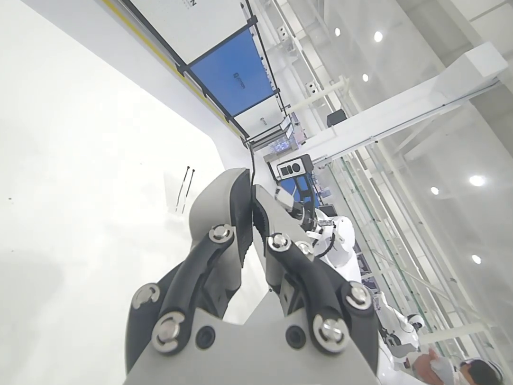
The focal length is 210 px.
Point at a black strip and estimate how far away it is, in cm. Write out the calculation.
Location: (252, 20)
Endpoints: (189, 68), (256, 18)
Size in pixels = sqrt((256 - 189)**2 + (68 - 18)**2) = 84 px
Physical size ~ 89.1 cm
Distance = focal length * physical size / size in pixels = 210 * 89.1 / 84 = 222.8 cm
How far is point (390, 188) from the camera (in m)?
5.026
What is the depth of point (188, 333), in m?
0.061
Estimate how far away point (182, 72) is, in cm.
246.3
